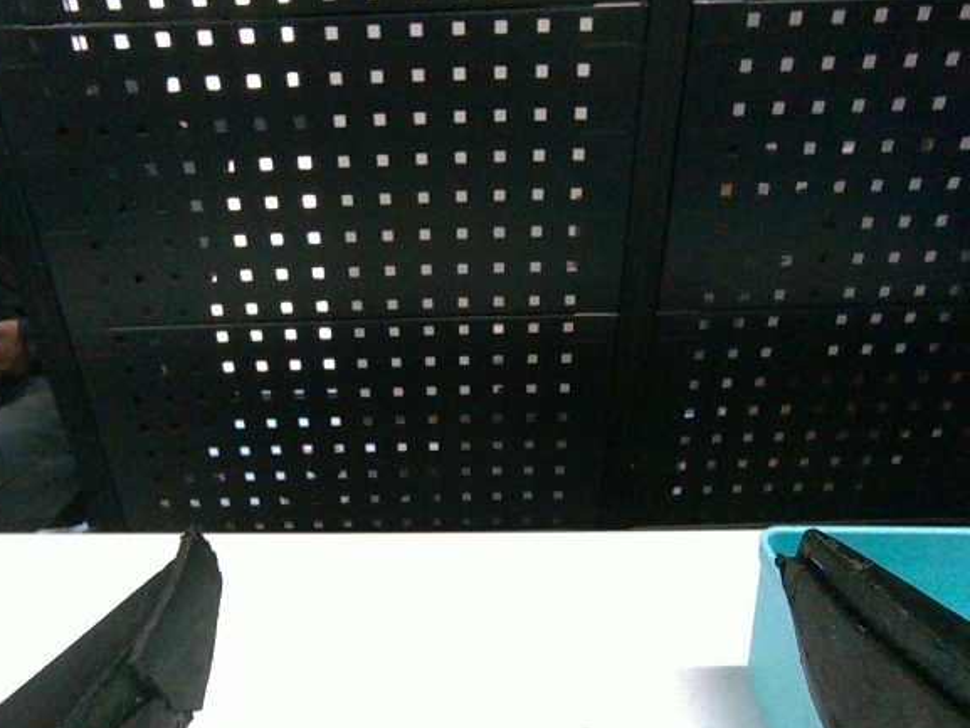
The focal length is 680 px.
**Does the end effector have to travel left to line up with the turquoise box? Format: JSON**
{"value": false}

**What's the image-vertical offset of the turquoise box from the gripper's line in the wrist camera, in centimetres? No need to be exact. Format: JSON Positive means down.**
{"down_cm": 20}

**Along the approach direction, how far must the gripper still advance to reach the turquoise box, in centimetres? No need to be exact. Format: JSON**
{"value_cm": 20}

